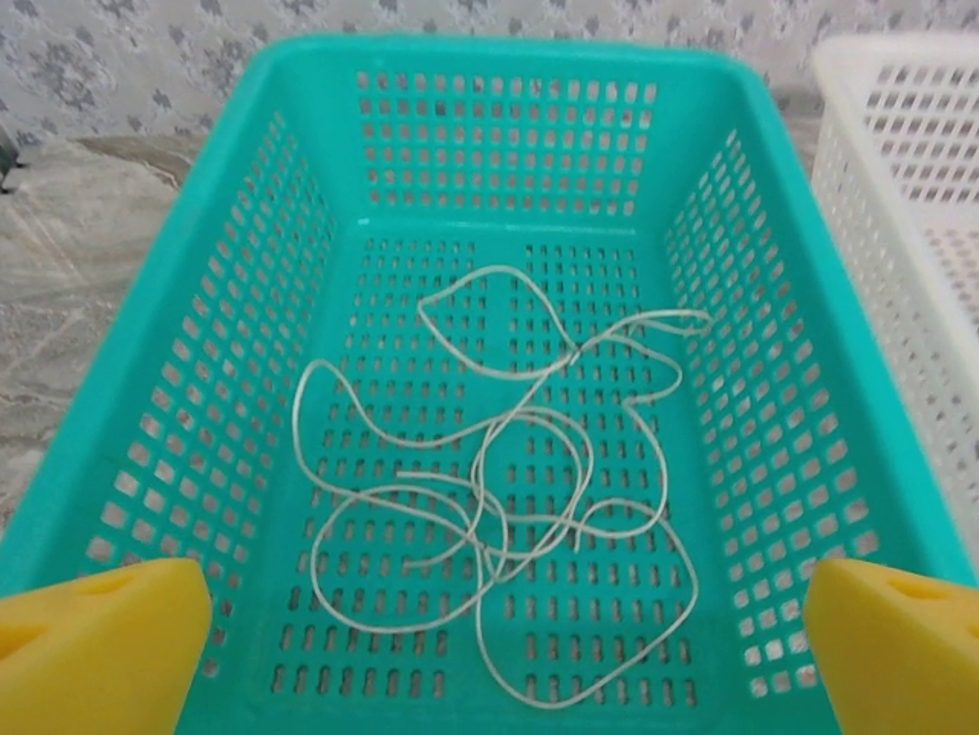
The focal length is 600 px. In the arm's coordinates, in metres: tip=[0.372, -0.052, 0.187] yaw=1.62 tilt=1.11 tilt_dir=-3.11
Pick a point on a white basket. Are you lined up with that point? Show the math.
White basket: at (903, 259)
Spot straight below the gripper: (492, 731)
Error right in the picture ≈ 0.164 m
Error up in the picture ≈ 0.155 m
Picture right, in the arm's axes = (cos(yaw), sin(yaw)) = (cos(1.62), sin(1.62)) = (-0.049, 0.999)
Picture up, in the arm's axes = (-sin(yaw), cos(yaw)) = (-0.999, -0.049)
Move = error right × picture right + error up × picture up = 0.164 × (-0.049, 0.999) + 0.155 × (-0.999, -0.049) = (-0.163, 0.156) m
Target = tip + move = (0.372, -0.052) + (-0.163, 0.156) = (0.209, 0.104) m
Distance to move = √((-0.163)² + 0.156²) = 0.226 m
Lined up (within 0.02 m)? 0.226 ≥ 0.02, so no
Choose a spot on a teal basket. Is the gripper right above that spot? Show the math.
Teal basket: at (372, 169)
Spot straight below the gripper: (492, 731)
Error right in the picture ≈ -0.076 m
Error up in the picture ≈ 0.284 m
Picture right, in the arm's axes = (cos(yaw), sin(yaw)) = (cos(1.62), sin(1.62)) = (-0.049, 0.999)
Picture up, in the arm's axes = (-sin(yaw), cos(yaw)) = (-0.999, -0.049)
Move = error right × picture right + error up × picture up = -0.076 × (-0.049, 0.999) + 0.284 × (-0.999, -0.049) = (-0.280, -0.090) m
Target = tip + move = (0.372, -0.052) + (-0.280, -0.090) = (0.092, -0.142) m
Distance to move = √((-0.280)² + (-0.090)²) = 0.294 m
Lined up (within 0.02 m)? 0.294 ≥ 0.02, so no
